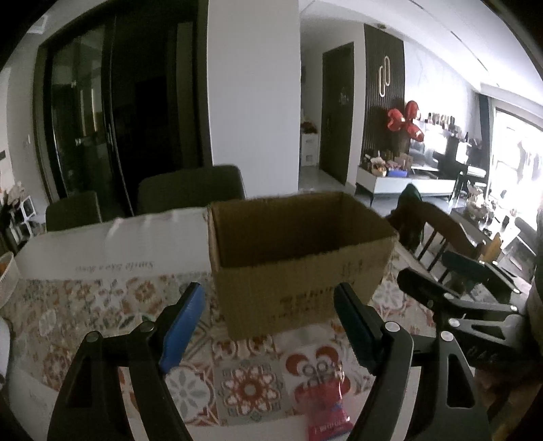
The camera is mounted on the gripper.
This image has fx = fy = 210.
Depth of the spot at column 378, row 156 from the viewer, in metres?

~2.164 metres.

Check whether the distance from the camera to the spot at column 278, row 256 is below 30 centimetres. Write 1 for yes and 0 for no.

0

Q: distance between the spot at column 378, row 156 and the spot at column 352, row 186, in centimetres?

~55.8 centimetres.

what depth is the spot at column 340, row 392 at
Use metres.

~0.181 metres.

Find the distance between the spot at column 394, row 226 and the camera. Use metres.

~0.634 metres.

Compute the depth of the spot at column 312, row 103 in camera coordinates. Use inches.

~126.1 inches.

